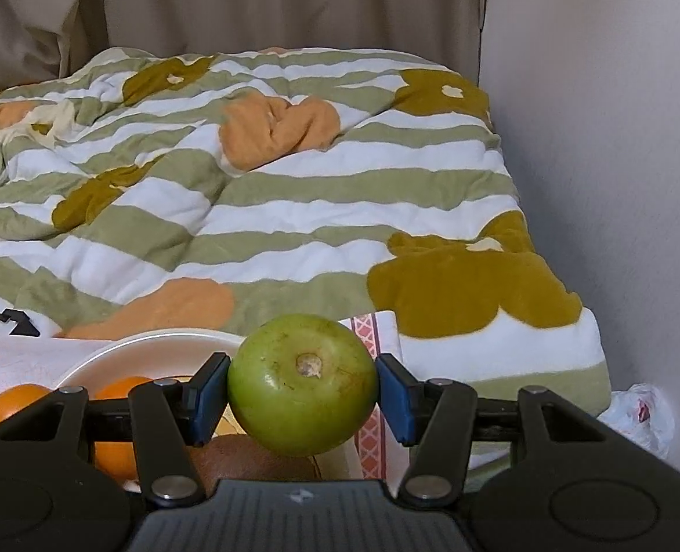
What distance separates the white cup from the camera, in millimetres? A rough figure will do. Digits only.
can't see any white cup
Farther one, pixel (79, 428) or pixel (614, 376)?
pixel (614, 376)
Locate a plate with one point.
(154, 340)
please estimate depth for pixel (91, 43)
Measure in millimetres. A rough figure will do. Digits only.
1028
